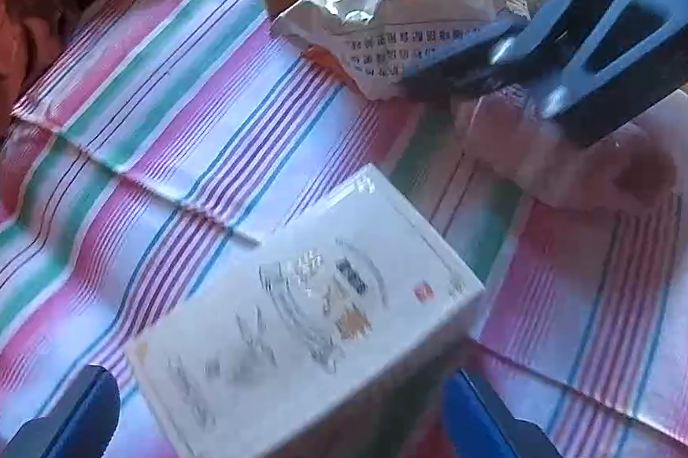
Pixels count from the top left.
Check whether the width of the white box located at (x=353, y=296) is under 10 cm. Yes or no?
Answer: yes
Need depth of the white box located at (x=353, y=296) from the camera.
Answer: It's roughly 12.9 cm from the lens.
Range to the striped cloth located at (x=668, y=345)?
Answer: Roughly 14.3 cm.
